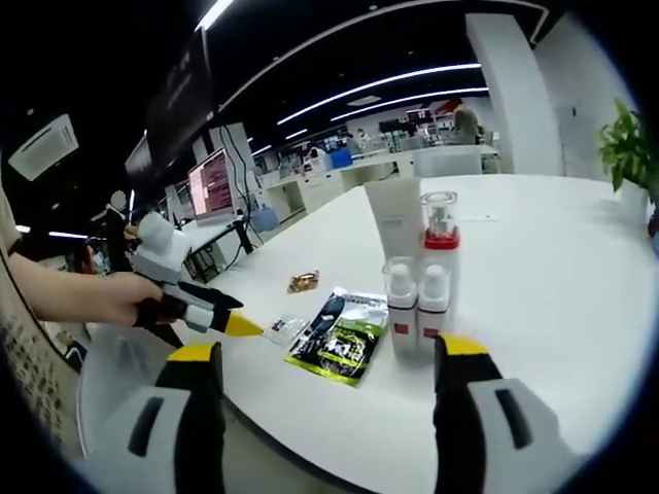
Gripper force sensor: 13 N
Input: From the camera's point of view, is the point near [396, 219] or the green pouch near [337, 337] farther away? Reply in plain English.
Output: The green pouch, it's more distant.
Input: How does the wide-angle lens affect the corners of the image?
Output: They are dark and rounded off.
Input: Which is the far one, the surface at [226, 214] or the surface at [390, 234]? Reply in plain English.
Output: Looks like the surface at [226, 214].
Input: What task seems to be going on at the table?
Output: Someone seems to be using hand-held grippers to handle small packets and bottles on the table.
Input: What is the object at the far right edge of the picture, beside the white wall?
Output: It is a leafy green plant in a white pot.
Input: Now determine: the surface at [429, 257] or the surface at [279, 260], which is farther from the camera? Reply in plain English.
Output: Looks like the surface at [279, 260].
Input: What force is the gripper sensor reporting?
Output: The gripper force sensor reports 13 N.
